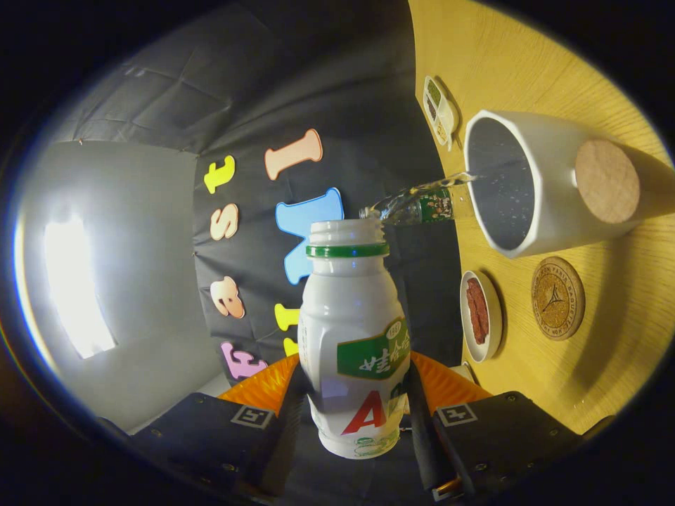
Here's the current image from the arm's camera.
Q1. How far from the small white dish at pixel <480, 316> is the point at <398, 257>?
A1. 41.3 cm

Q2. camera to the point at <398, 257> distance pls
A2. 70.3 cm

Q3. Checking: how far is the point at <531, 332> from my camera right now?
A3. 16.4 cm

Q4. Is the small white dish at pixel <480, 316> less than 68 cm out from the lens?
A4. Yes

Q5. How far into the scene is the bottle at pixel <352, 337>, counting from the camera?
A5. 8.8 cm

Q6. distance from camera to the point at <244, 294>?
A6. 100.6 cm

